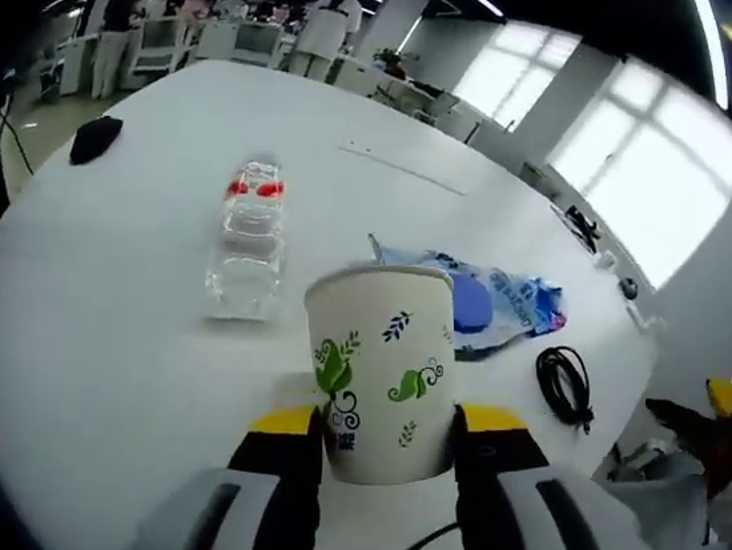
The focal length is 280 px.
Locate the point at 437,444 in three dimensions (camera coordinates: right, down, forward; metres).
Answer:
(0.025, 0.063, 0.088)

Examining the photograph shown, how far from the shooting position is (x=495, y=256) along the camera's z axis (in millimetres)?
428

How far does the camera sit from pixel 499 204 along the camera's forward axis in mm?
669

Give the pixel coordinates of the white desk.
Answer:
(100, 326)

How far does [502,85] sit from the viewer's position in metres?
2.96

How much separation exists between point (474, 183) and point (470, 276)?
0.46 metres

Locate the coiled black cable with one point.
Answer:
[563,382]

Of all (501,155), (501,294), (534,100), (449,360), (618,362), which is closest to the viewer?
(449,360)

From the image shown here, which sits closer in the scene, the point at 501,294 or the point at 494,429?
the point at 494,429

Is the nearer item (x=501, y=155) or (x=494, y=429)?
(x=494, y=429)

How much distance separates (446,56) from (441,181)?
5392 millimetres

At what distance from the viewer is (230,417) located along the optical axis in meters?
0.14

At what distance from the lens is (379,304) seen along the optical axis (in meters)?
0.10

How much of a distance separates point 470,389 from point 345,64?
3.17 metres

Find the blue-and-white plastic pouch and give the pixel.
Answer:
(491,300)

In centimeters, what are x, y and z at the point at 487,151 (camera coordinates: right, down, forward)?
(77.2, -81.2, 157.3)

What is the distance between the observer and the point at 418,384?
91mm

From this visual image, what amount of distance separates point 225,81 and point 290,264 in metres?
0.60

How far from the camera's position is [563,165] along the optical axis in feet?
7.12

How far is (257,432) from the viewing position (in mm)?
85
